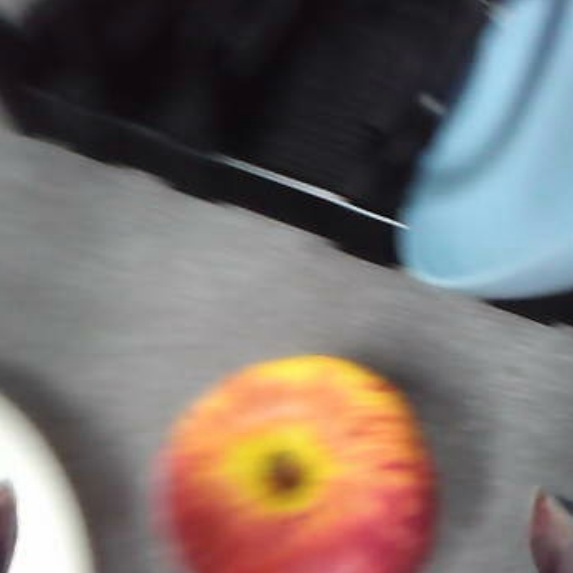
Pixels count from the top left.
### Advance the TCP 7cm along its approach direction: would it remain short of the apple @ (299, 502)? (Y/N)
N

### Is the arm lined up on the apple @ (299, 502), give or take 0.8cm? (Y/N)
N

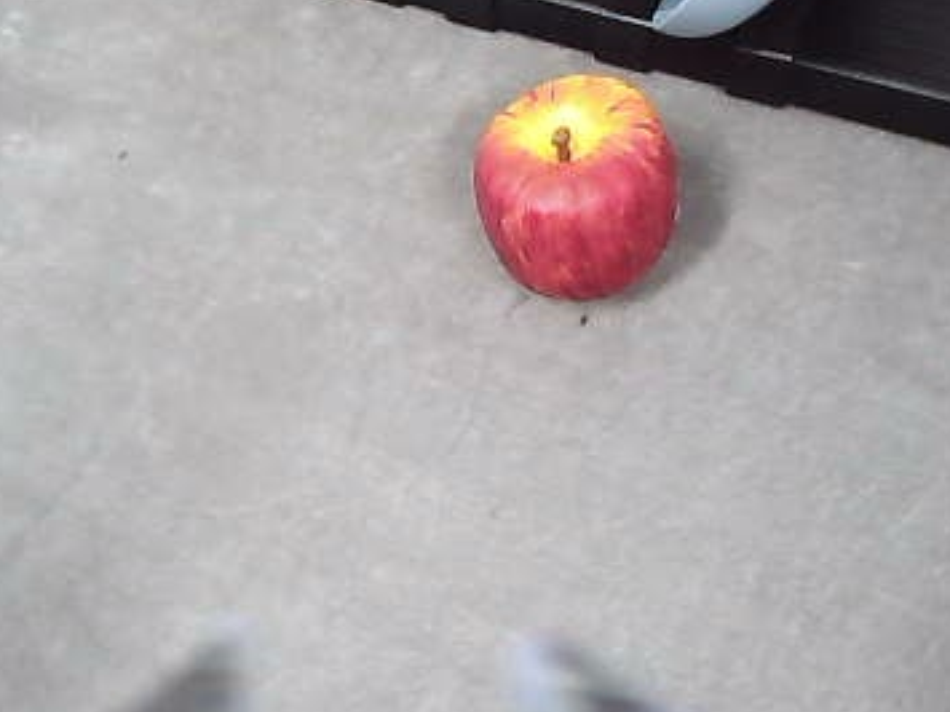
### Advance the TCP 10cm along its approach direction: would it remain short of the apple @ (576, 159)? (Y/N)
Y

### Is the arm lined up on the apple @ (576, 159), give or take 3cm? (Y/N)
N

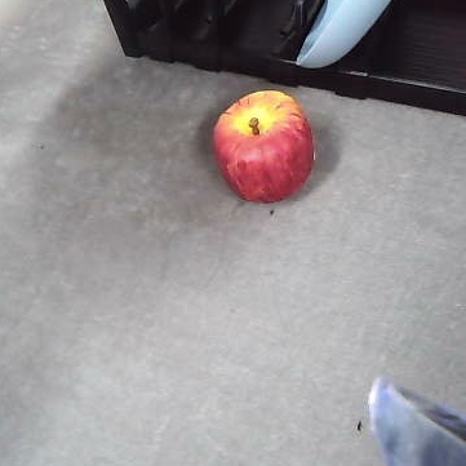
### Advance the TCP 50cm along its approach direction: would it remain short of the apple @ (262, 136)? (Y/N)
N

### Is the arm lined up on the apple @ (262, 136), give or take 3cm? (Y/N)
N

